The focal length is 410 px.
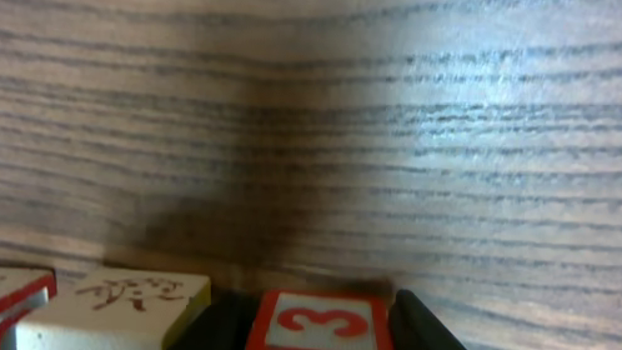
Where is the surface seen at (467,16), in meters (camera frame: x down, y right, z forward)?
(-0.036, 0.036, 0.092)

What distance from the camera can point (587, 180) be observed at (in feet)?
0.31

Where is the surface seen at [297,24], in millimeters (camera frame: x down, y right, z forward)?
(-36, -3, 95)

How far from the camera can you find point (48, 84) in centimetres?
10.2

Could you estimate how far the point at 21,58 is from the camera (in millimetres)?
102

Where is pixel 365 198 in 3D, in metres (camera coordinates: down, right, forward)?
(0.006, 0.013, 0.100)

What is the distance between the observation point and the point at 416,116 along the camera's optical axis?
9.7 centimetres

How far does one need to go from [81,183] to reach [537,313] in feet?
0.40

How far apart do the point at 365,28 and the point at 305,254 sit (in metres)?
0.06

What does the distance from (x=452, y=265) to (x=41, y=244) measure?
109mm

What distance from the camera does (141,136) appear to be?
4.04 inches

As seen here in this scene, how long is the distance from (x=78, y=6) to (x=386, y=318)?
0.342 feet

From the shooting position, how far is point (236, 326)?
87 mm

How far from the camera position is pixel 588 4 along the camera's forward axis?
9.0 centimetres

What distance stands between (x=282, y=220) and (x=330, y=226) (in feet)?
0.04

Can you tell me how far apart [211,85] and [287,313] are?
5.6cm

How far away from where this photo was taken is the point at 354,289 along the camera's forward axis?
0.10 meters

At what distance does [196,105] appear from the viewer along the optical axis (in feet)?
0.33
